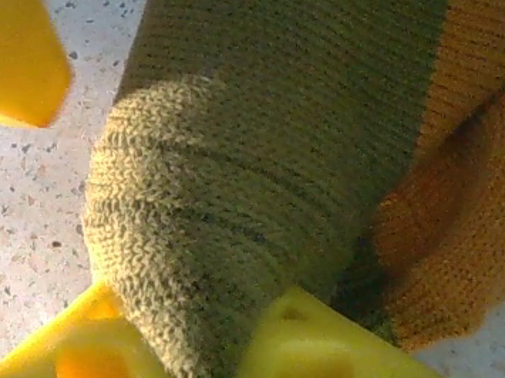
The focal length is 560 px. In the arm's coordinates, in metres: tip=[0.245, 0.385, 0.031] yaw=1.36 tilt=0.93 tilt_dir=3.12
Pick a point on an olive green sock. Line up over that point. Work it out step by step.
Olive green sock: at (313, 54)
Where the gripper would land: (208, 323)
Offset right in the picture ≈ 0.022 m
Offset up in the picture ≈ 0.035 m
Picture right, in the arm's axes = (cos(yaw), sin(yaw)) = (cos(1.36), sin(1.36)) = (0.209, 0.978)
Picture up, in the arm's axes = (-sin(yaw), cos(yaw)) = (-0.978, 0.209)
Move = offset right × picture right + offset up × picture up = 0.022 × (0.209, 0.978) + 0.035 × (-0.978, 0.209) = (-0.030, 0.029) m
New position = tip + move = (0.245, 0.385) + (-0.030, 0.029) = (0.215, 0.414) m
Length of the move = √((-0.030)² + 0.029²) = 0.042 m
Lined up to begin with (within 0.02 m)? 0.042 ≥ 0.02, so no
